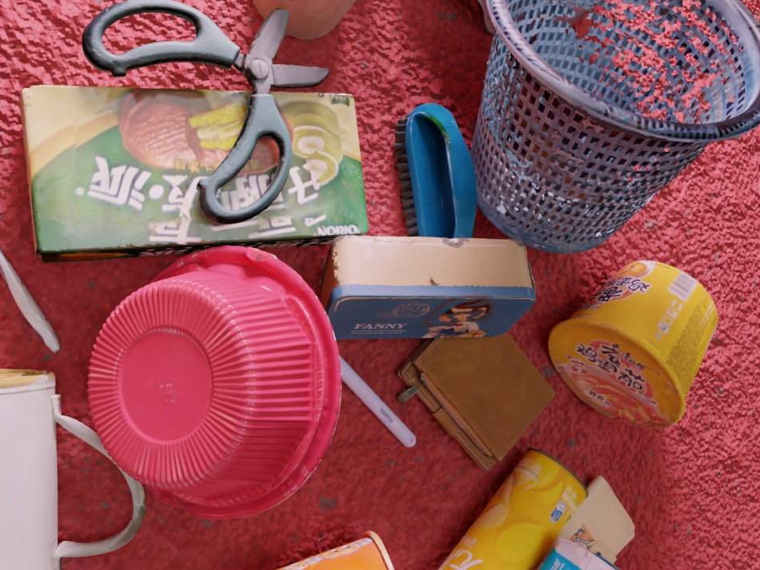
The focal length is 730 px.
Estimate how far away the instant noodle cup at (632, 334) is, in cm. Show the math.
Edge pixels: (662, 262), (604, 414)
Actual size across the line of sight ≈ 15.5 cm
Size in the image = √((662 − 604)² + (414 − 262)²) = 163 px
Depth = focal length × actual size / size in the image = 730 × 15.5 / 163 = 69.4 cm
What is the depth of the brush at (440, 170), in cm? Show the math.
Edge pixels: (427, 103), (446, 238)
Actual size across the line of sight ≈ 11.8 cm
Size in the image = √((446 − 427)² + (238 − 103)²) = 136 px
Depth = focal length × actual size / size in the image = 730 × 11.8 / 136 = 63.3 cm
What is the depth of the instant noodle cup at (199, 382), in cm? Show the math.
Edge pixels: (218, 246), (216, 519)
Actual size across the line of sight ≈ 18.3 cm
Size in the image = √((218 − 216)² + (519 − 246)²) = 273 px
Depth = focal length × actual size / size in the image = 730 × 18.3 / 273 = 48.9 cm
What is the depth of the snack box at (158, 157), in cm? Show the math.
Edge pixels: (28, 175), (361, 155)
Actual size across the line of sight ≈ 25.2 cm
Size in the image = √((361 − 28)² + (175 − 155)²) = 334 px
Depth = focal length × actual size / size in the image = 730 × 25.2 / 334 = 55.1 cm
